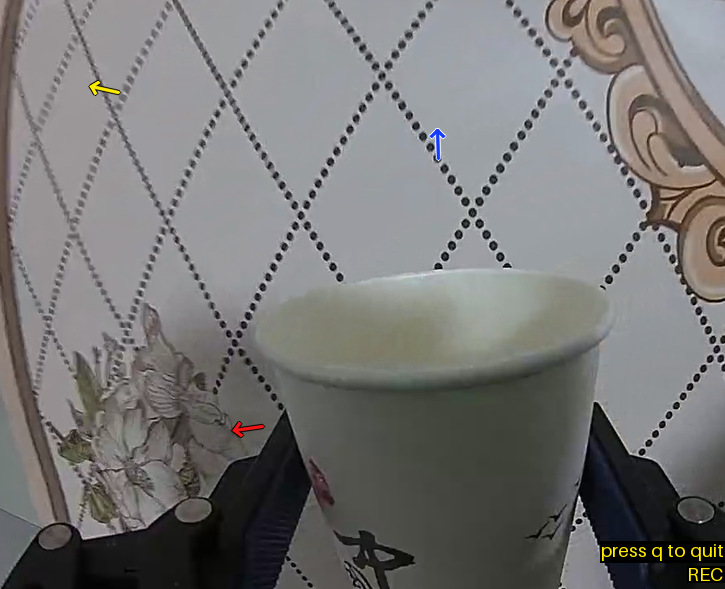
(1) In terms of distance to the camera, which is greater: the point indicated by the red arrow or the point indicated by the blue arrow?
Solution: the point indicated by the red arrow
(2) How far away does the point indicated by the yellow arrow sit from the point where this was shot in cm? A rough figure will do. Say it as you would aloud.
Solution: twenty-two centimetres
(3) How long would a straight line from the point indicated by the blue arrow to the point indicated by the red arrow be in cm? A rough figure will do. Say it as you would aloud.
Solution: sixteen centimetres
